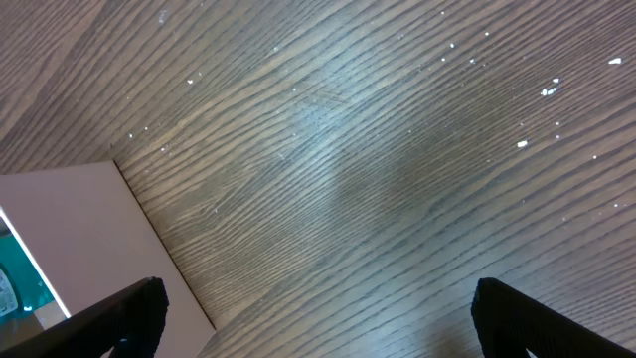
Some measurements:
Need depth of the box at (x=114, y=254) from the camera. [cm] Looks like 24.7 centimetres.
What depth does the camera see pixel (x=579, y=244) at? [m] I'd say 0.233 metres.
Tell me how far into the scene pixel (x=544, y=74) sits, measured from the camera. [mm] Estimated at 219 millimetres.
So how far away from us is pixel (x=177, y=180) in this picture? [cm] Roughly 28.5 centimetres.
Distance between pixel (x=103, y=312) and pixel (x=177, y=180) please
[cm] Around 22.9 centimetres.
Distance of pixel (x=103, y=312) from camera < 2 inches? No
